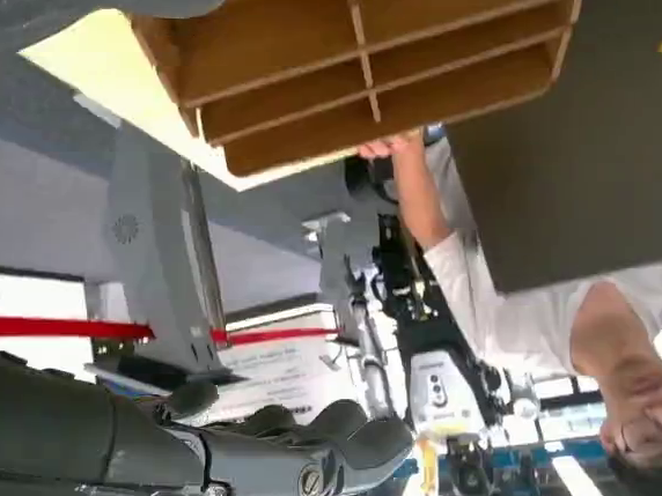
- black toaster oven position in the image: no black toaster oven in view
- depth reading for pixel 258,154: 30.7 cm
